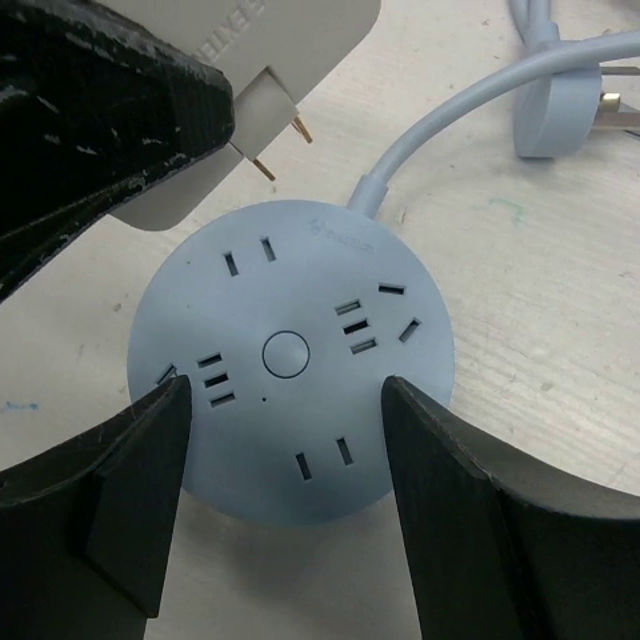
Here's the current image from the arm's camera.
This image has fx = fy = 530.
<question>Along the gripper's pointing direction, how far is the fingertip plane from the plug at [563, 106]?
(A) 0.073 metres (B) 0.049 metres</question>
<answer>(A)</answer>
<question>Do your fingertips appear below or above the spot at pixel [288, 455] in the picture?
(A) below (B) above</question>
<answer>(B)</answer>
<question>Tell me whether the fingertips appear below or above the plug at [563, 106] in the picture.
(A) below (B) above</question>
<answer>(A)</answer>
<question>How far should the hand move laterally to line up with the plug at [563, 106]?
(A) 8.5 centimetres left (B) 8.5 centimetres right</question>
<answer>(B)</answer>
